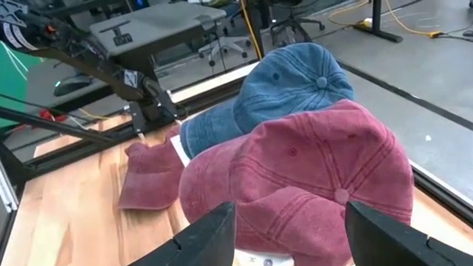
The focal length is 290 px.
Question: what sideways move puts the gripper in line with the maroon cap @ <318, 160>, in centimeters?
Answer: right by 4 centimeters

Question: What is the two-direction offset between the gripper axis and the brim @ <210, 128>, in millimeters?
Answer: left by 90 millimeters, then down by 45 millimeters

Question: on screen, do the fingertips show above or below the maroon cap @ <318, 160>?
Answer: below

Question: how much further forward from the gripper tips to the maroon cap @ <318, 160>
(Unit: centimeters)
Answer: 20 centimeters

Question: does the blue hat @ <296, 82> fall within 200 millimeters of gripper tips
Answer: no

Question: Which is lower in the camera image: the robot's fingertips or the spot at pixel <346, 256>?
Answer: the spot at pixel <346, 256>

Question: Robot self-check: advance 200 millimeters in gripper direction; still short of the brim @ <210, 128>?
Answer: yes

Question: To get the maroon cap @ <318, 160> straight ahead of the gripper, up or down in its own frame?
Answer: down

